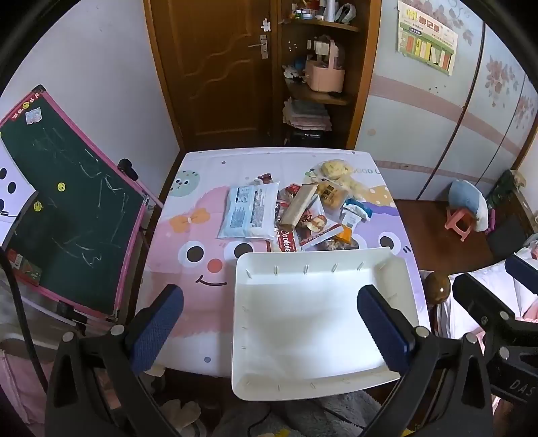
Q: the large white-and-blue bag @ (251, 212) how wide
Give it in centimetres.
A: It's about 11.7 cm across.
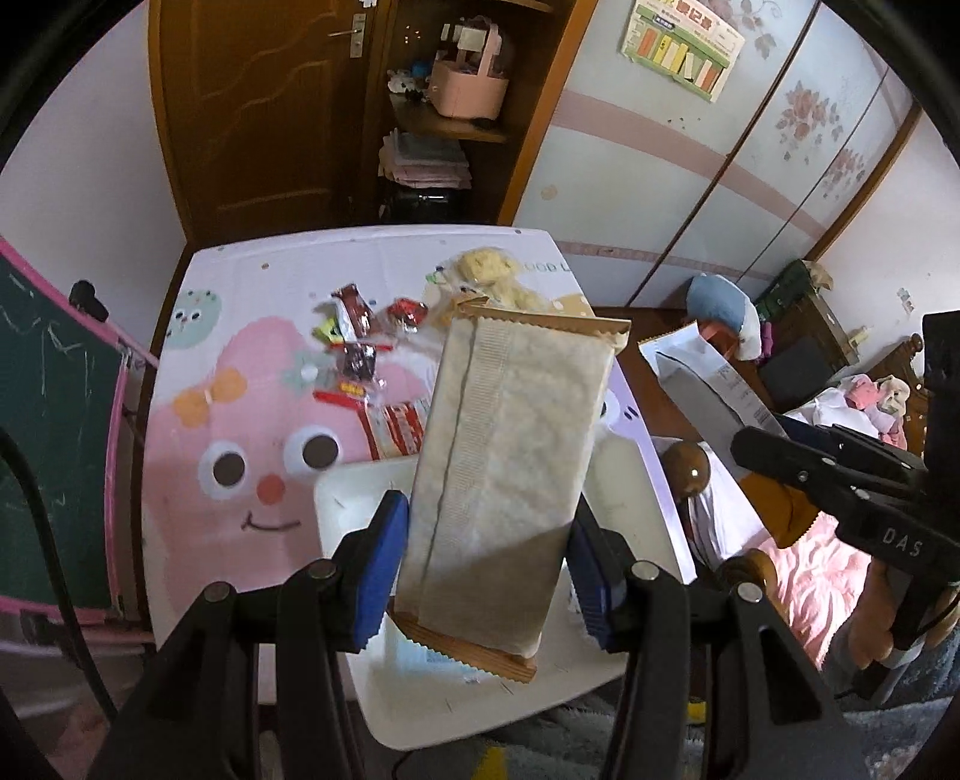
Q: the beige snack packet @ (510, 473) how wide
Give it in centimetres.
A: It's about 5.0 cm across.
